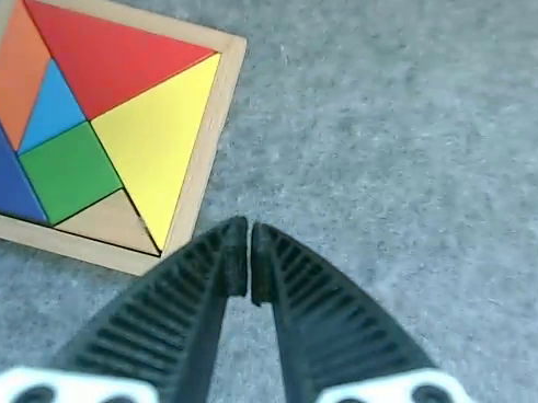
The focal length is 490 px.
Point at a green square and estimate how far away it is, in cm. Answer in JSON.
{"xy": [69, 170], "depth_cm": 22.7}
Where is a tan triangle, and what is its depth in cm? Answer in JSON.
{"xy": [111, 221], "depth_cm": 22.6}
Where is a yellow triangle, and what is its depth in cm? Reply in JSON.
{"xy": [147, 135], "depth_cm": 23.1}
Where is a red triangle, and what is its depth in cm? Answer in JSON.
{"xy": [109, 60], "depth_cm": 23.5}
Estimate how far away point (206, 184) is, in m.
0.23
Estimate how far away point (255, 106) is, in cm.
24.5
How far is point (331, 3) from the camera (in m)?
0.26
